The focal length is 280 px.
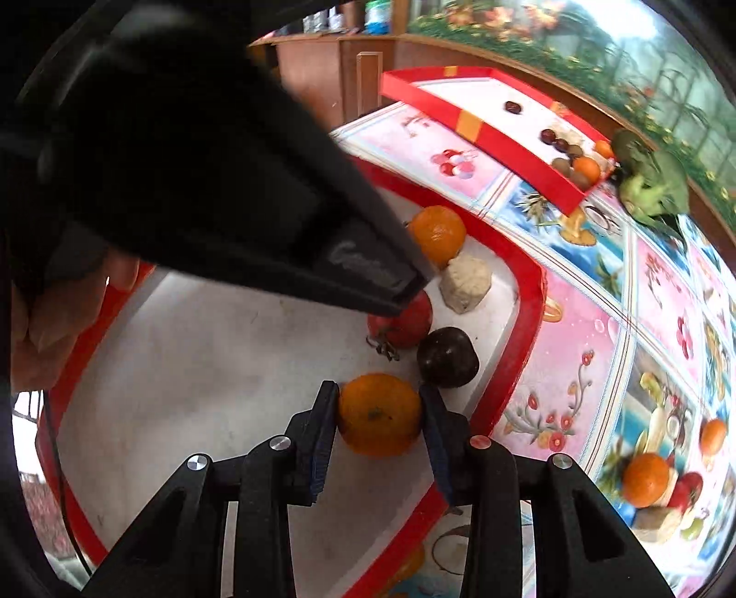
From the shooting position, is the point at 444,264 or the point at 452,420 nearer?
the point at 452,420

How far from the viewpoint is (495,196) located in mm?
202

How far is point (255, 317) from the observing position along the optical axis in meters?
0.141

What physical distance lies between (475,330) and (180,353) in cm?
16.5

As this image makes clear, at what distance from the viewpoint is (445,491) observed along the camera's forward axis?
6.6 centimetres

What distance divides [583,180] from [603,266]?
0.090 metres

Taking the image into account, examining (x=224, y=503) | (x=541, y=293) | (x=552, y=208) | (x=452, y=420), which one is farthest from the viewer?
(x=552, y=208)

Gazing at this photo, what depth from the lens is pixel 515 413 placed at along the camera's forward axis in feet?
0.431

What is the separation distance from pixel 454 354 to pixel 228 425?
11.2 centimetres

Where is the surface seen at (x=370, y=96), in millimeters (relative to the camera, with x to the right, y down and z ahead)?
(-26, -1062, 1067)

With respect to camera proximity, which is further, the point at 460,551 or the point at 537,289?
the point at 537,289

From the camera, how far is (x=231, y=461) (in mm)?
71

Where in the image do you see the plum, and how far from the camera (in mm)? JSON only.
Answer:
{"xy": [447, 356], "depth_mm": 119}

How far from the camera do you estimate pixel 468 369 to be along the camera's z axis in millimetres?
118

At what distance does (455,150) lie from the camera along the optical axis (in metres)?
0.228

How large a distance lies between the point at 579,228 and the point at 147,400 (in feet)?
1.123

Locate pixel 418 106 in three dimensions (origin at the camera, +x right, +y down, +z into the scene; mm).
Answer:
(47, -229, 245)

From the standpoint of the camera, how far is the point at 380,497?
0.359 ft
